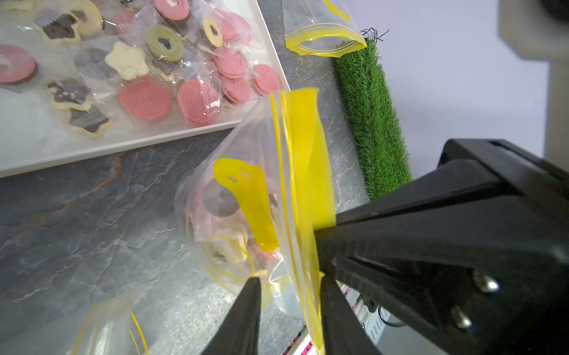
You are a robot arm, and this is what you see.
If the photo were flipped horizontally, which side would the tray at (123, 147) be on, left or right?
Right.
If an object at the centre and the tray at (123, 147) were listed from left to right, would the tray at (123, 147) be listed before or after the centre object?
Before.
